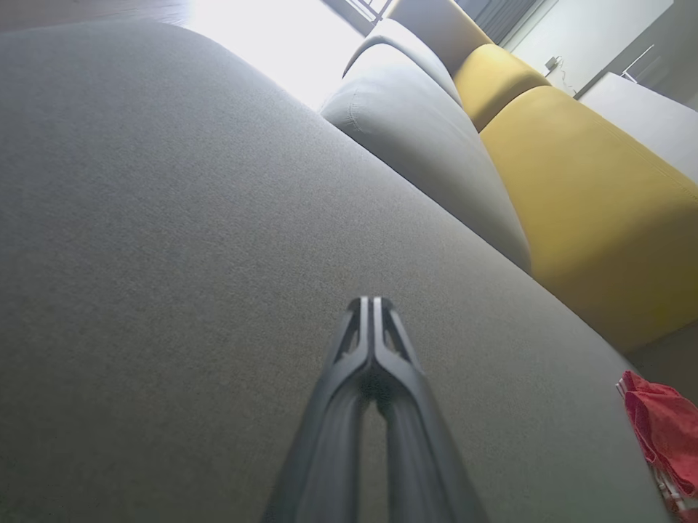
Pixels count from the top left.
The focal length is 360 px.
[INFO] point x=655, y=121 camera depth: 119.1 cm
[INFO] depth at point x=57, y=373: 15.3 cm
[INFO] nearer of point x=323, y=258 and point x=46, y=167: Point x=46, y=167
